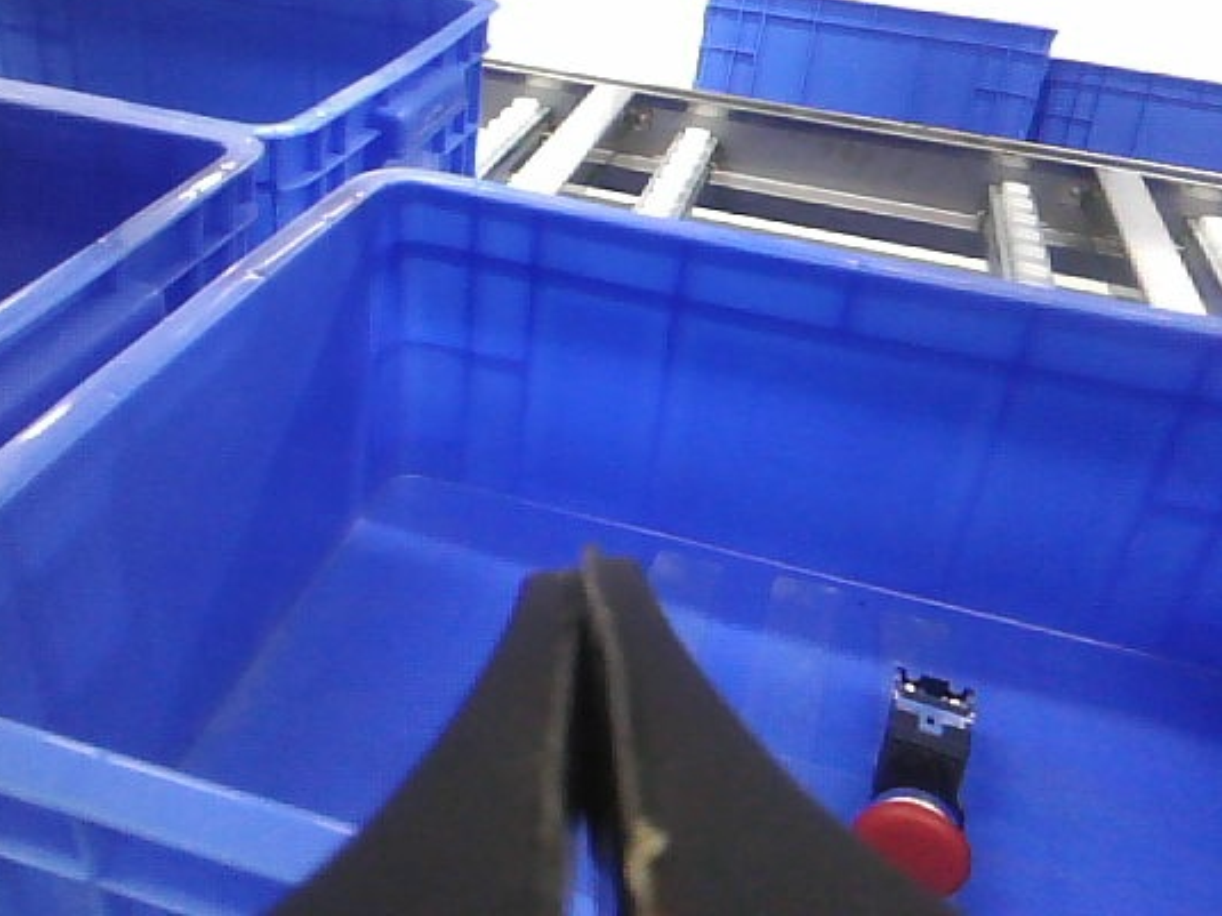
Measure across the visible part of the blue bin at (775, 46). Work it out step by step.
Physical size ~ 31.8 cm
Opposite edges: (705, 34), (1039, 85)
Size in pixels = sqrt((1039 - 705)**2 + (85 - 34)**2) = 338 px
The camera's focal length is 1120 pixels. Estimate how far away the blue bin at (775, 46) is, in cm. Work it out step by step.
Depth = focal length * physical size / size in pixels = 1120 * 31.8 / 338 = 105.4 cm
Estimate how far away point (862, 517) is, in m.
0.472
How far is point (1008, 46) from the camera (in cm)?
104.8
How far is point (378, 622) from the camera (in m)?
0.450
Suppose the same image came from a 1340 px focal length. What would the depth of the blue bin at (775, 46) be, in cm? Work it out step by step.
Depth = focal length * physical size / size in pixels = 1340 * 31.8 / 338 = 126.1 cm
